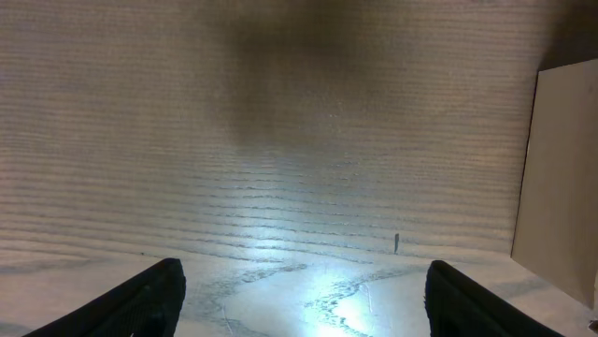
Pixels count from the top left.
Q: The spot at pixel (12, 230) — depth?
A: approximately 0.210 m
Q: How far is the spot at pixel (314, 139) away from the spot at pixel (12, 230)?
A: approximately 0.220 m
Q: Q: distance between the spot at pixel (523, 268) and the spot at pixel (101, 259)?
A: approximately 0.307 m
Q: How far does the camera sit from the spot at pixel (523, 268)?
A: approximately 0.222 m
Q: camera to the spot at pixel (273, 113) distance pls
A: approximately 0.205 m
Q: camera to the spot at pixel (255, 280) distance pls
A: approximately 0.219 m
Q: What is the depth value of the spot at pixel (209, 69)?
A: approximately 0.200 m
